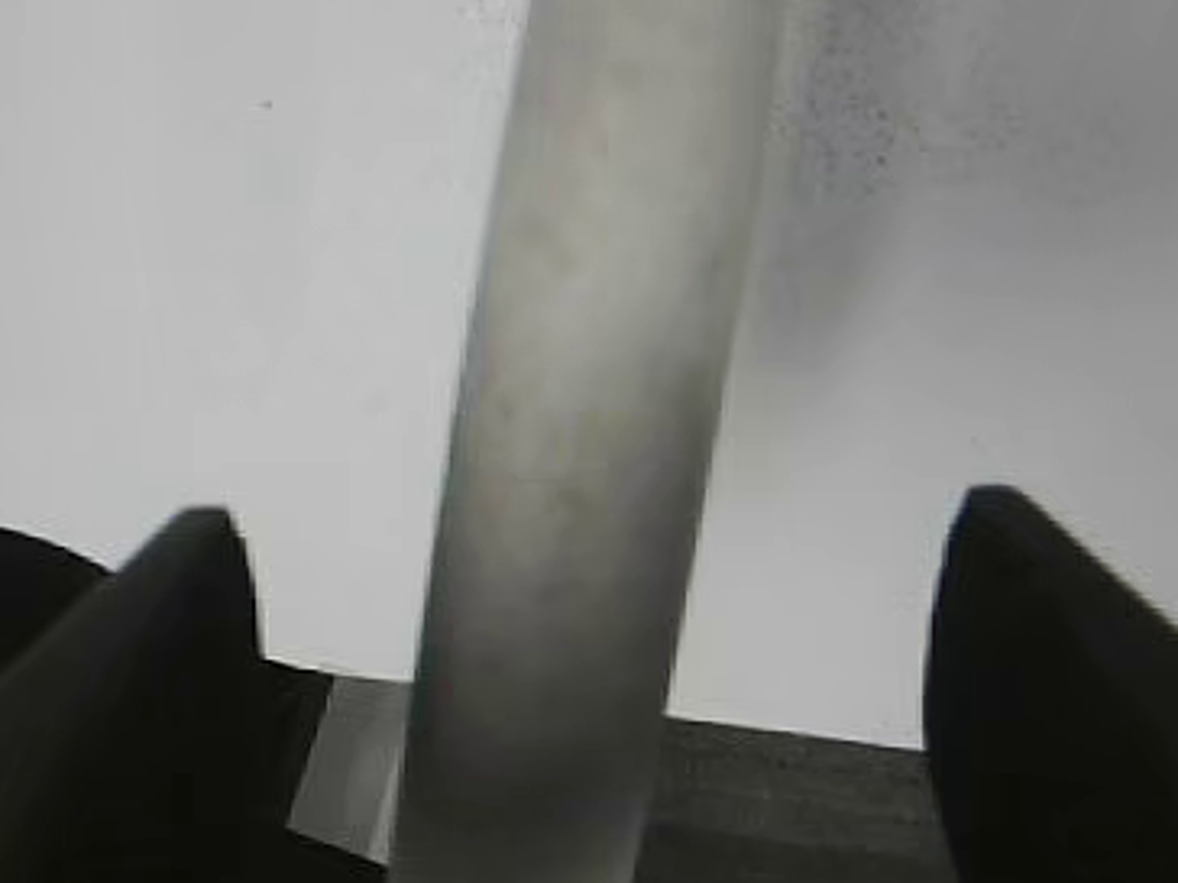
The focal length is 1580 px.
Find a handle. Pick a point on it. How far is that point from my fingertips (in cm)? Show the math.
Where the fingertips would meet: at (598, 631), depth ≈ 12.1 cm
Handle: at (590, 228), depth ≈ 9.7 cm
Forward = object depth - fingertip depth = 9.7 - 12.1 = -2.4 cm
Right of the fingertips ≈ 0.0 cm
Down from the fingertips ≈ -3.0 cm
Total distance = √(forward² + right² + down²) = √((-2.4)² + 0.0² + (-3.0)²) = 3.8 cm
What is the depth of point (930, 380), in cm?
27.0
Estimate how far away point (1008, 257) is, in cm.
25.8
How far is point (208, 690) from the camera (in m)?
0.105
